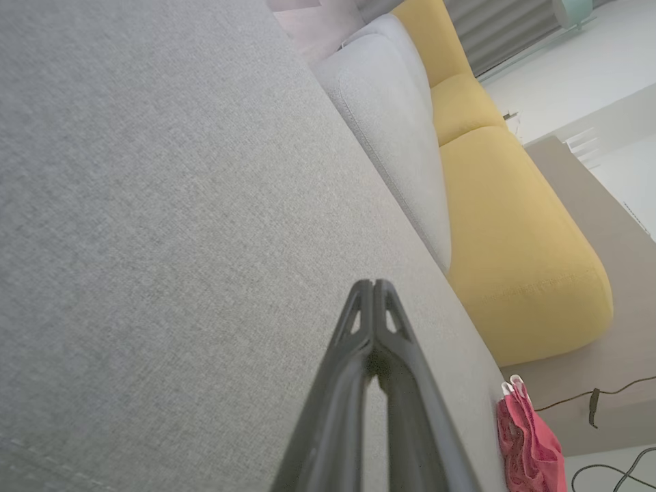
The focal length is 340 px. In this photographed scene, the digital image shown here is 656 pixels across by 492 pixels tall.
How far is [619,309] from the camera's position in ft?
2.774

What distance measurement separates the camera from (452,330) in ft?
1.501

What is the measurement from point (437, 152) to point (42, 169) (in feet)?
4.329

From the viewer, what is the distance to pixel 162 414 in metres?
0.158

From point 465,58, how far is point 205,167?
296.0 centimetres

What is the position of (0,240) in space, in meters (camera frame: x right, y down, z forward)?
(-0.121, -0.002, 0.133)

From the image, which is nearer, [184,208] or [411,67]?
[184,208]

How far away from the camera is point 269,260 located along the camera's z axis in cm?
22.8

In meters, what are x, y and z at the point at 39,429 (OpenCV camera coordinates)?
(-0.107, 0.068, 0.129)

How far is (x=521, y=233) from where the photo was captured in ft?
2.836

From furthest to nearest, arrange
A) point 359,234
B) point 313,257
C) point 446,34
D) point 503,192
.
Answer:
point 446,34 > point 503,192 > point 359,234 > point 313,257

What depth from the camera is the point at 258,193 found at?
24.3cm

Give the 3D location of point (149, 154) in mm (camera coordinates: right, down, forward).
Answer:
(-93, -48, 189)

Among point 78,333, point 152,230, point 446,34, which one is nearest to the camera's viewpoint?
point 78,333

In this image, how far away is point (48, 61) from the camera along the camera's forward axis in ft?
0.548

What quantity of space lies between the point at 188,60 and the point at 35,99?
11.1 centimetres

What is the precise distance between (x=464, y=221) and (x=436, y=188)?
20.1cm

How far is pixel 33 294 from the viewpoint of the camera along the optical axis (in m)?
0.137

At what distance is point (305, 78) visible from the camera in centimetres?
40.7

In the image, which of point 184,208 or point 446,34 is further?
point 446,34

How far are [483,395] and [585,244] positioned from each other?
57.8 centimetres

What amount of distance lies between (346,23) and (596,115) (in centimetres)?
184.4

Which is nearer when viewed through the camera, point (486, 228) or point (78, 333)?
point (78, 333)
